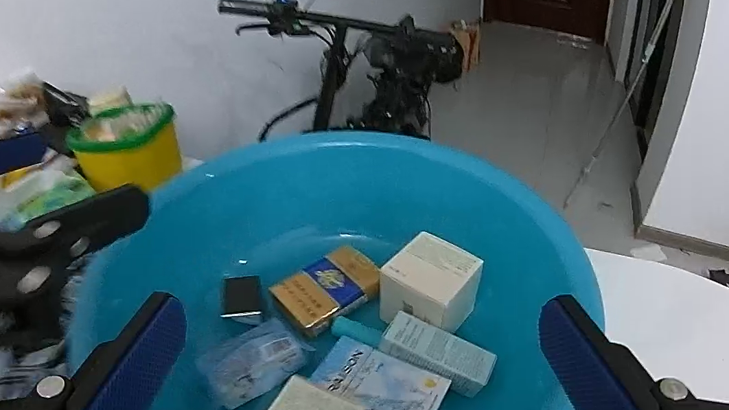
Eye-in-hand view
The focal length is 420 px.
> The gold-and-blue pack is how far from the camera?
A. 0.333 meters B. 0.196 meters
A
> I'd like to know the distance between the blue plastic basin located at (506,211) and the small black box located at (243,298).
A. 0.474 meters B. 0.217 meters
B
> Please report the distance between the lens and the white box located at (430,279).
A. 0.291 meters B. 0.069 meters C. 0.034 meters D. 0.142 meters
A
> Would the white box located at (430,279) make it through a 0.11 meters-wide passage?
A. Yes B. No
A
